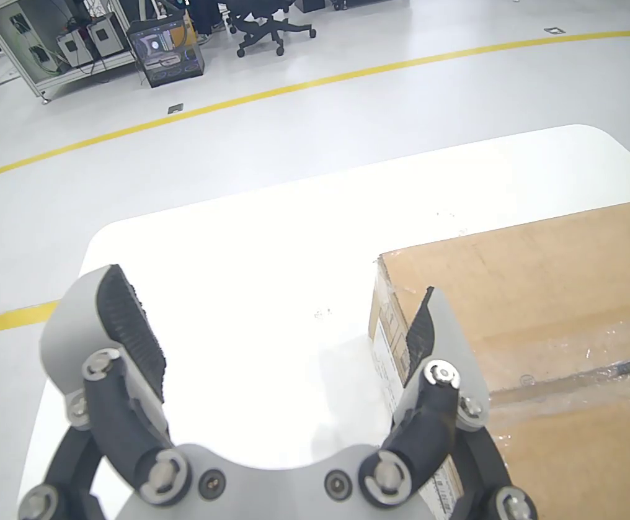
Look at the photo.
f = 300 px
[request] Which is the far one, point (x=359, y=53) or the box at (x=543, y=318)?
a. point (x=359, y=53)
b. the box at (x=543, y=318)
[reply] a.
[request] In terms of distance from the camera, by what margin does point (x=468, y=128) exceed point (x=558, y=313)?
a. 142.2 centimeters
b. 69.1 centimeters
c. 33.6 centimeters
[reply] a.
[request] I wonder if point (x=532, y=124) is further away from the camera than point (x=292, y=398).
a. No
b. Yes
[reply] b.
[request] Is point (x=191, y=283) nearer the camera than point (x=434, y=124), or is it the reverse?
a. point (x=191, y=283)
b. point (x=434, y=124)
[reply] a.
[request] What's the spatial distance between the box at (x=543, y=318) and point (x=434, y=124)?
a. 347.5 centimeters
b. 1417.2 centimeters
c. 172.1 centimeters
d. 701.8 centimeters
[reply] c.
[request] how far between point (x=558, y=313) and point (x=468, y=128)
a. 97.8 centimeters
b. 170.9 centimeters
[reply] b.
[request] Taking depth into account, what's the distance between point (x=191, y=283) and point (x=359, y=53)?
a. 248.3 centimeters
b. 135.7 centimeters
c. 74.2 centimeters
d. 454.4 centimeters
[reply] a.
